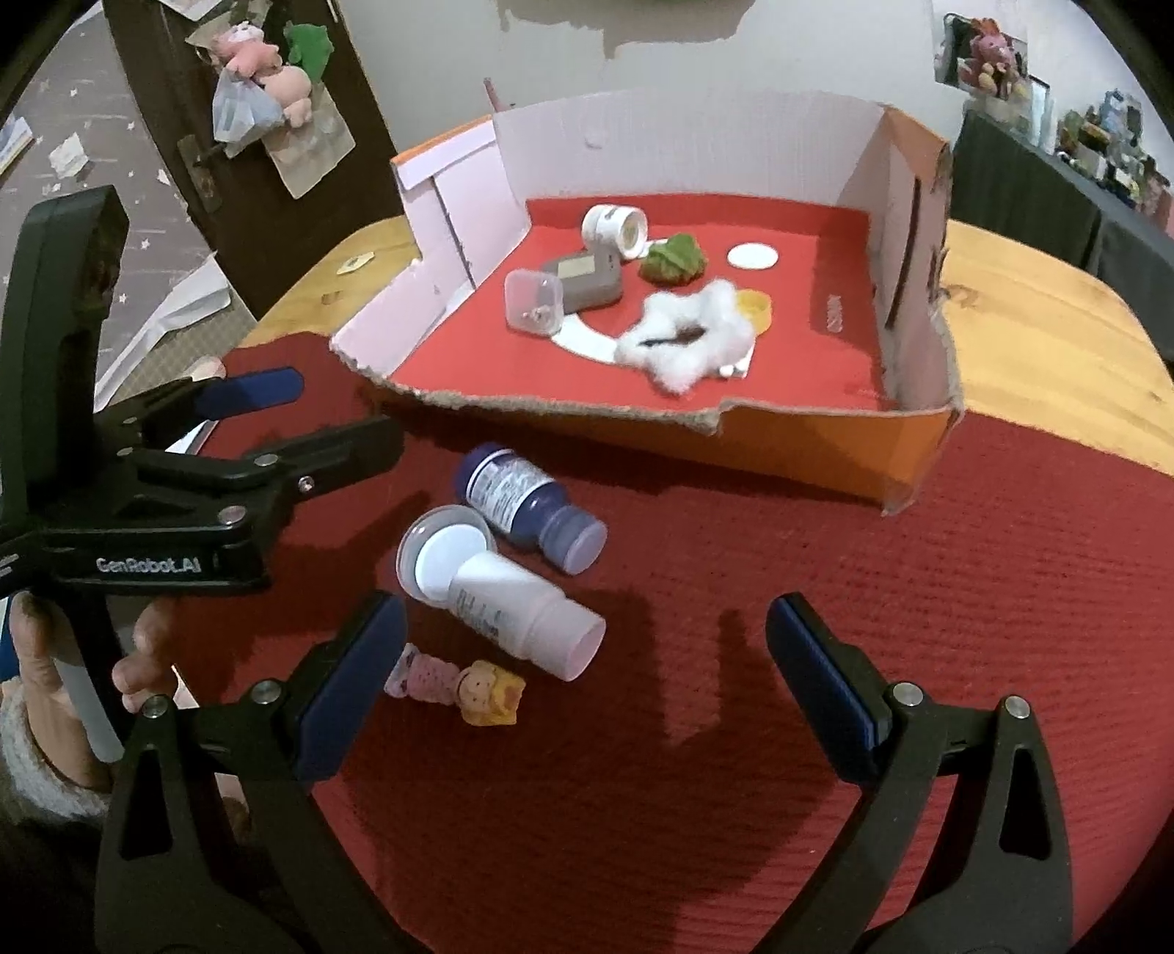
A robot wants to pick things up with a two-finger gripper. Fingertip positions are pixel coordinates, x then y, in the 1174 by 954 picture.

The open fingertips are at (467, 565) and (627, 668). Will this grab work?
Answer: Yes

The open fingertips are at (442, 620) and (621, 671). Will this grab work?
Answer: Yes

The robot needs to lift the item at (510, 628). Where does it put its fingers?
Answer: [[428, 600], [659, 648]]

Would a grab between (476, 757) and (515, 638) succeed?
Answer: No

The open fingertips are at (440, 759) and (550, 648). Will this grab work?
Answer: No

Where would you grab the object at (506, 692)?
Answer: [[420, 666], [588, 729]]

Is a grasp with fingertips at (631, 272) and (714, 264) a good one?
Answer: Yes

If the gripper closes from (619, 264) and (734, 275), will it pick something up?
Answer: No

